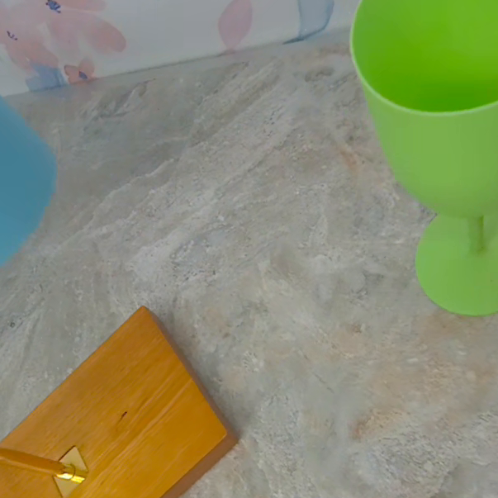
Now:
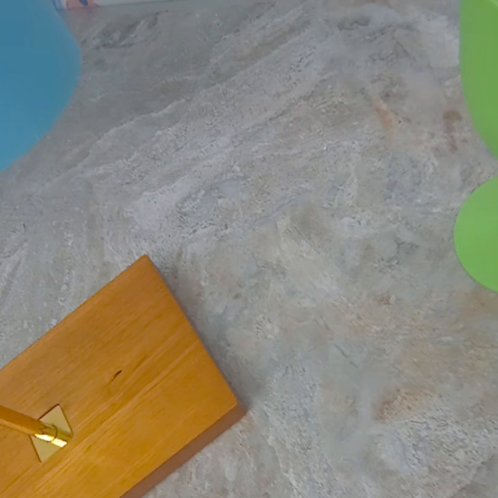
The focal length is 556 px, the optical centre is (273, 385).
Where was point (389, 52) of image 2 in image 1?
[351, 98]
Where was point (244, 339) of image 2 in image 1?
[234, 373]
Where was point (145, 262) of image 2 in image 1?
[144, 311]
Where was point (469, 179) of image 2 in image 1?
[427, 210]
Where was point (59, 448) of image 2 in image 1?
[77, 484]
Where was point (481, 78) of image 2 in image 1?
[388, 147]
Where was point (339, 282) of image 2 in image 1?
[315, 315]
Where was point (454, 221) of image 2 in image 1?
[416, 250]
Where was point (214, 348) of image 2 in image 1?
[208, 384]
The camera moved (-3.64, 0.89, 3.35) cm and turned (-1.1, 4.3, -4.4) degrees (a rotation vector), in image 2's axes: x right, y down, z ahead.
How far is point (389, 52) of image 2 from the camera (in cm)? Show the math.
Match in image 1: (351, 98)
Lens distortion: small, but non-square pixels can throw off triangulation
Depth ≈ 37.9 cm
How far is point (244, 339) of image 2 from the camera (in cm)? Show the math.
Match in image 1: (234, 373)
Lens distortion: small
Corrected for the turn = (234, 373) rotated by (1.1, -4.3, 4.4) degrees = (193, 358)
Shift in x = 193 - 244 = -51 px
Pixels from centre = 193 - 273 = -80 px
Depth = (focal length × move right - pixels from centre × move ahead) / shift = (556 × (-3.64) - (-80) × 3.35) / (-51) = (-2023.84 - (-268)) / (-51) = -1755.84 / (-51) = 34.4 cm
